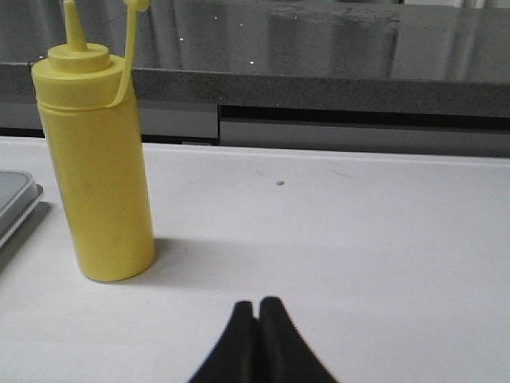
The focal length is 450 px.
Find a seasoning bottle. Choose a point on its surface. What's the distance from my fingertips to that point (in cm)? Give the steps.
Where the fingertips would meet: at (268, 334), depth ≈ 11.7 cm
Seasoning bottle: at (97, 166), depth ≈ 30.4 cm
Forward = object depth - fingertip depth = 30.4 - 11.7 = 18.7 cm
Right of the fingertips ≈ -11.0 cm
Down from the fingertips ≈ -6.1 cm
Straight-line distance = sqrt(forward^2 + right^2 + down^2) = sqrt(18.7^2 + (-11.0)^2 + (-6.1)^2) = 22.5 cm
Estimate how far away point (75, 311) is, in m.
0.33
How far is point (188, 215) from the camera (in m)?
0.45
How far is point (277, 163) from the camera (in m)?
0.55
